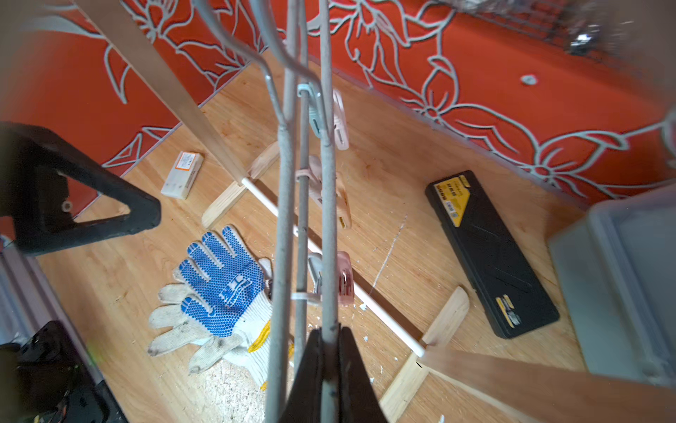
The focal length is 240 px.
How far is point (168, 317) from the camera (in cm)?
40.3
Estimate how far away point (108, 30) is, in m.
0.20
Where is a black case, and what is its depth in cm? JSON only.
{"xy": [515, 298], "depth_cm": 35.0}
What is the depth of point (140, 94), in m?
0.53
